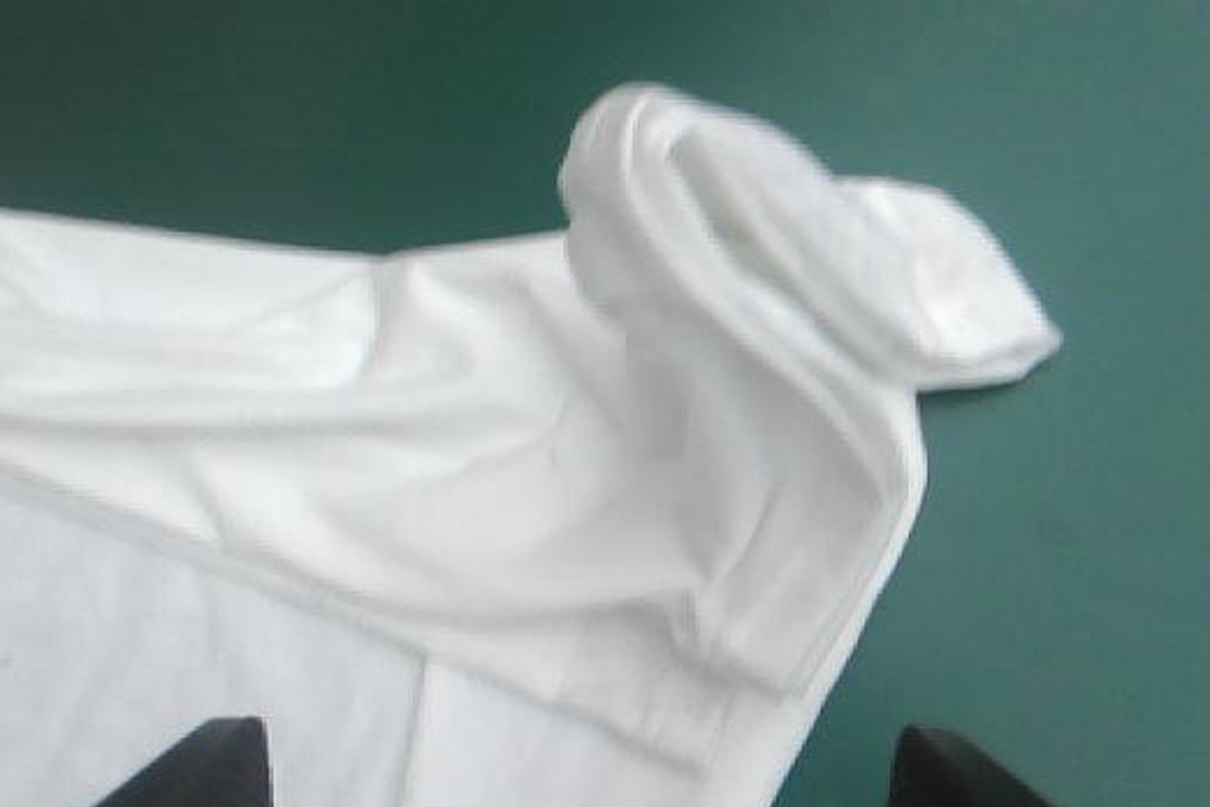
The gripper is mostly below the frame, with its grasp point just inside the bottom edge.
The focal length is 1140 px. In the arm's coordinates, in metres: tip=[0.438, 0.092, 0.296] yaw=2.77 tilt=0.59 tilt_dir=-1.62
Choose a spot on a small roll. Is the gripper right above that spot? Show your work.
Small roll: pixel (803, 235)
Where the gripper would land: (715, 757)
Offset right in the picture ≈ 0.027 m
Offset up in the picture ≈ 0.152 m
Picture right, in the arm's axes = (cos(yaw), sin(yaw)) = (cos(2.77), sin(2.77)) = (-0.932, 0.363)
Picture up, in the arm's axes = (-sin(yaw), cos(yaw)) = (-0.363, -0.932)
Move = offset right × picture right + offset up × picture up = 0.027 × (-0.932, 0.363) + 0.152 × (-0.363, -0.932) = (-0.080, -0.132) m
Goal = tip + move = (0.438, 0.092) + (-0.080, -0.132) = (0.358, -0.040) m
Distance to move = √((-0.080)² + (-0.132)²) = 0.154 m
Lined up (within 0.02 m)? 0.154 ≥ 0.02, so no
